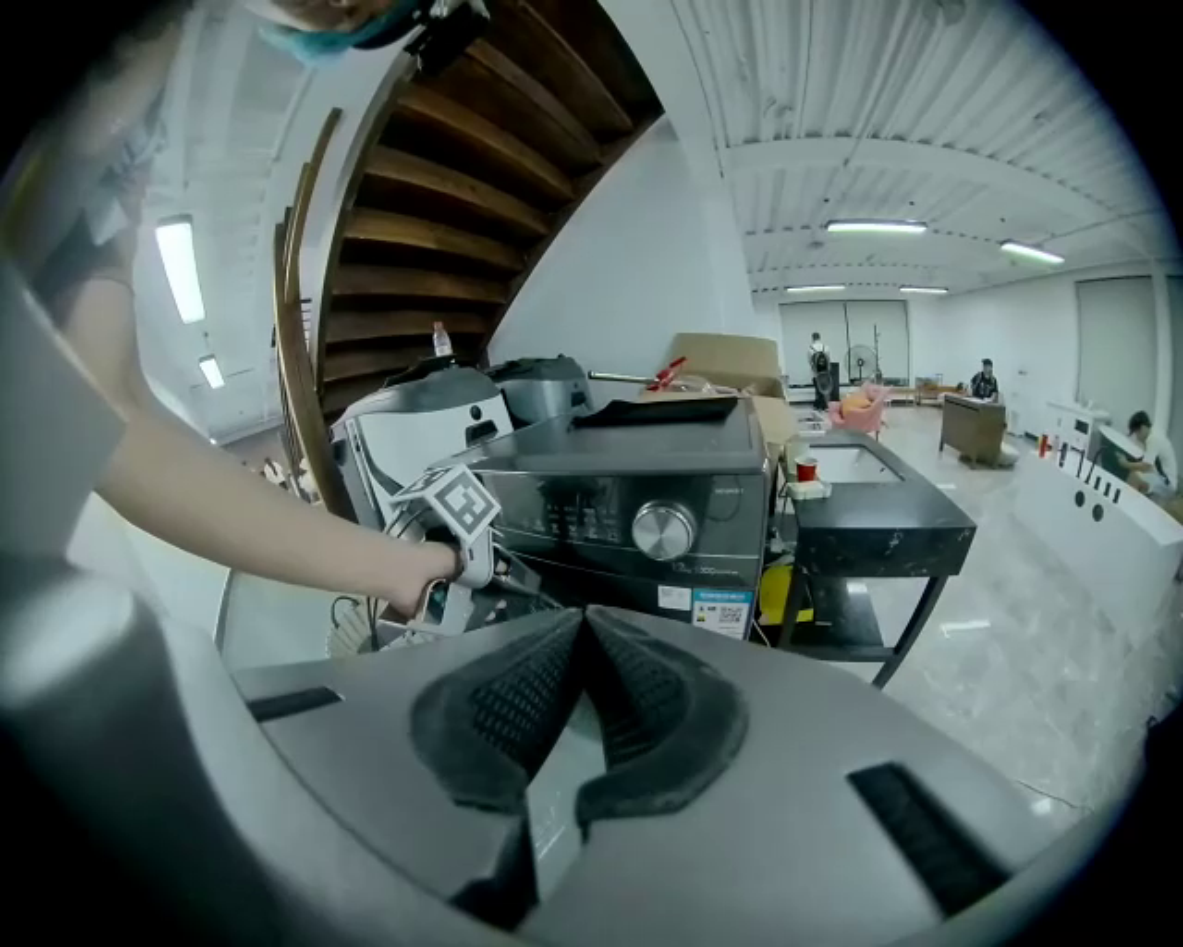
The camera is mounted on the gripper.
the depth at the silver knob? Use cm. Tell me briefly. -> Somewhere near 28.3 cm.
gripper aperture needed for the silver knob? Use cm. Tell me briefly. -> Roughly 6.4 cm.
